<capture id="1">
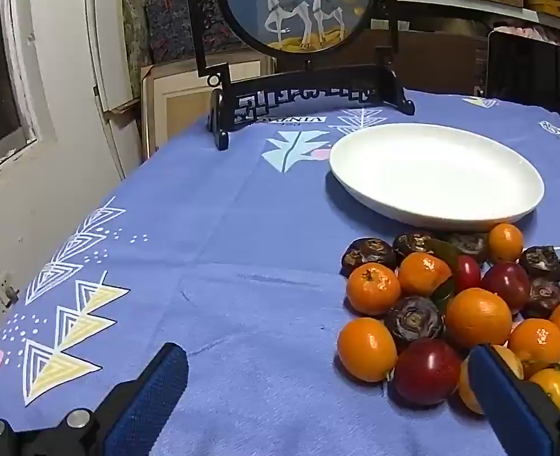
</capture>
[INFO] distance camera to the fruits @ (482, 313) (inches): 7.0
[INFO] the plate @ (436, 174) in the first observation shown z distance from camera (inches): 15.7
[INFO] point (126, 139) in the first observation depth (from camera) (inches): 59.9
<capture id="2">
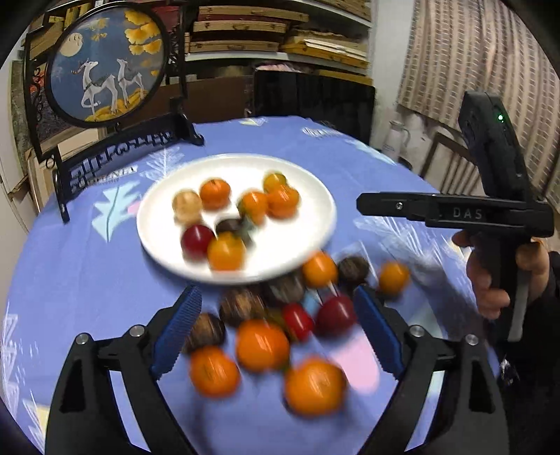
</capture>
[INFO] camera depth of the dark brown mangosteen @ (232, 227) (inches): 8.4
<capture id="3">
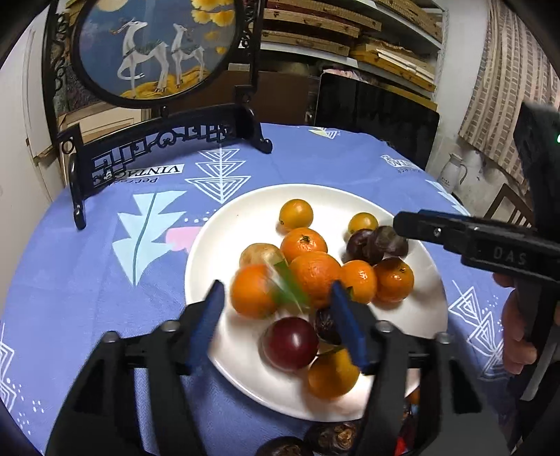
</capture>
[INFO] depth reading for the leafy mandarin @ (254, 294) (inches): 5.4
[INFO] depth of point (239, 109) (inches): 15.7
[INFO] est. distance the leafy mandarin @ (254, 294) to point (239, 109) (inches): 15.8
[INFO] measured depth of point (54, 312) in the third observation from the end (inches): 10.4
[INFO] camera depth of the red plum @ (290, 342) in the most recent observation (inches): 4.9
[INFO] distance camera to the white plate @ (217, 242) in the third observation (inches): 7.9
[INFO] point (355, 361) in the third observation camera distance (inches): 2.5
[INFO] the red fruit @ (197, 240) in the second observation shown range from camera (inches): 7.9
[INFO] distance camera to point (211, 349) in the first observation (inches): 8.9
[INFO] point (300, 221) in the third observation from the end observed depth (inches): 13.8
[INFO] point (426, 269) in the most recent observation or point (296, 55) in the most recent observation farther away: point (296, 55) in the most recent observation
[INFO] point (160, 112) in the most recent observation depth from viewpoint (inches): 11.3
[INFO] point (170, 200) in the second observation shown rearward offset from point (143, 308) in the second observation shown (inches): 4.2
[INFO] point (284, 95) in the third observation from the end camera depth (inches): 24.5
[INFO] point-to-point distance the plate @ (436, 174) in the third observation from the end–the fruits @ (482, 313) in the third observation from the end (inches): 10.3
